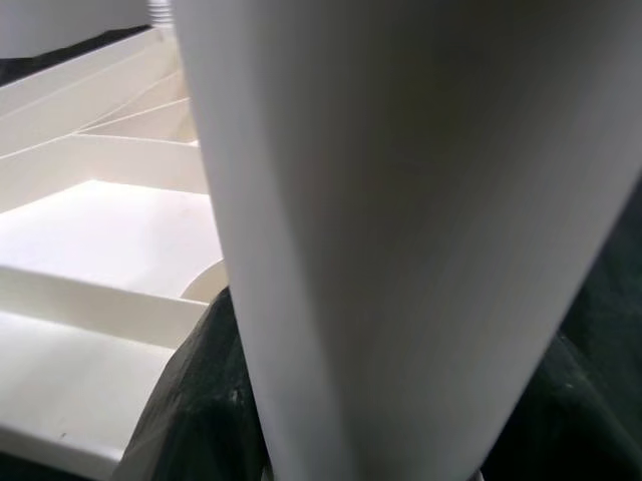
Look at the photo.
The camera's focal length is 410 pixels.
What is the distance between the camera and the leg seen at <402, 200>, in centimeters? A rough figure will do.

I'd estimate 5 centimeters.

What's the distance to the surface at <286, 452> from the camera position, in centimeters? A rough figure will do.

6 centimeters, roughly.

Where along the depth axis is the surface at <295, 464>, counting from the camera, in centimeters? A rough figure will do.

Looks like 6 centimeters.

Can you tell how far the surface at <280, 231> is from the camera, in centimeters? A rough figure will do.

Its depth is about 6 centimeters.

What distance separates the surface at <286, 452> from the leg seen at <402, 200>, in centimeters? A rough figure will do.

That's roughly 4 centimeters.

